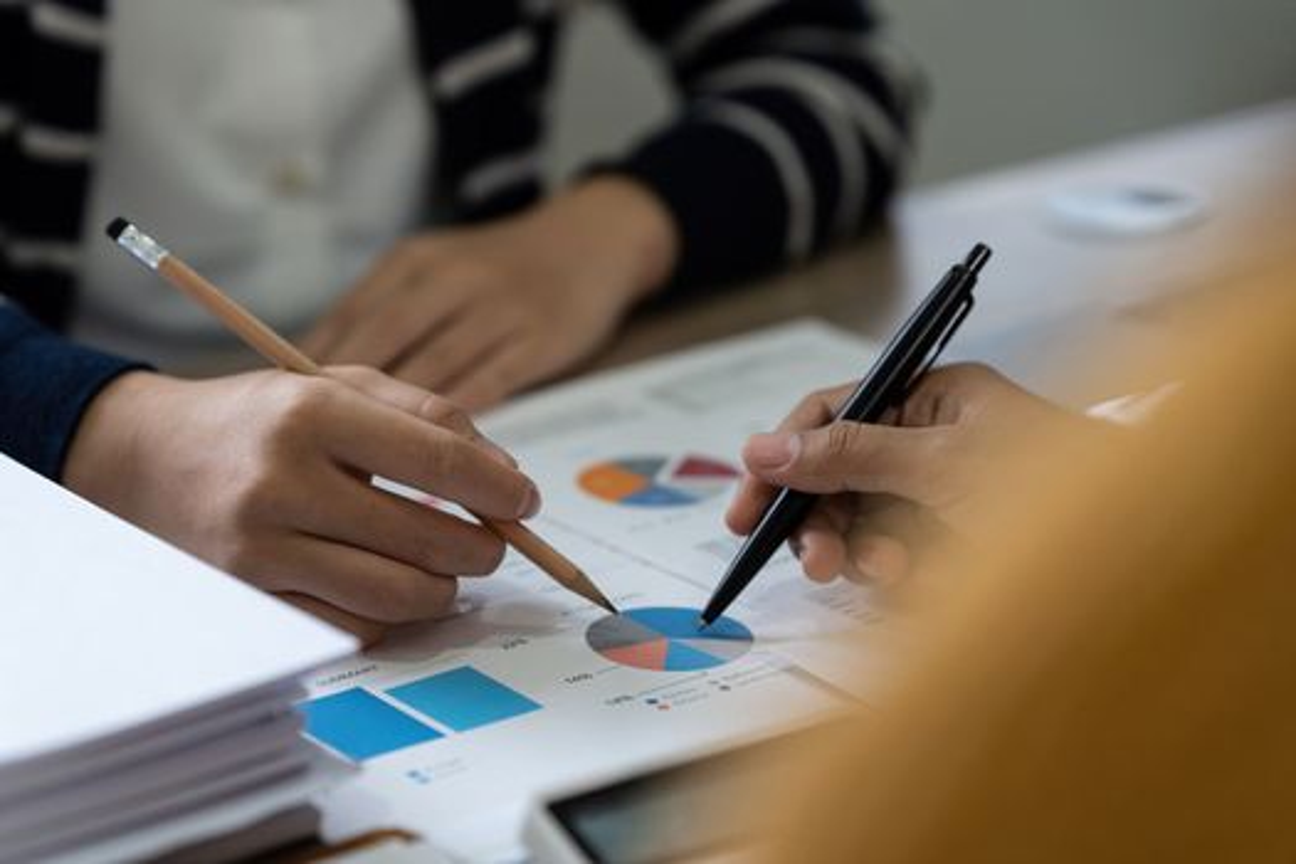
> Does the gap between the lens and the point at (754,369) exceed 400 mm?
yes
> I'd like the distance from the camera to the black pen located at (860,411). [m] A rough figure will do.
approx. 0.80 m
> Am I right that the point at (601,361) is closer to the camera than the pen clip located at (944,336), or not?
no
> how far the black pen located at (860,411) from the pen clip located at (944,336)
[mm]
approx. 35 mm
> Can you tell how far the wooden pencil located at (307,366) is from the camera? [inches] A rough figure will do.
approx. 31 in
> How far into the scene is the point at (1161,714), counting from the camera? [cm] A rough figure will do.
approx. 50 cm
